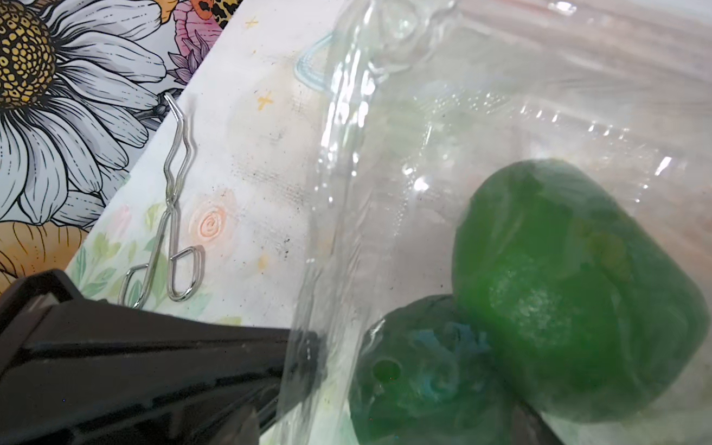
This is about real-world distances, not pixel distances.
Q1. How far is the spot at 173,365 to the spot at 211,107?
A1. Straight-line distance, the spot at 173,365 to the spot at 211,107: 0.370 meters.

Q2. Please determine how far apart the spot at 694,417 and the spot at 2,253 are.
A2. Going straight from the spot at 694,417 to the spot at 2,253 covers 0.642 meters.

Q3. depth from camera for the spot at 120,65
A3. The image puts the spot at 120,65 at a depth of 0.473 meters.

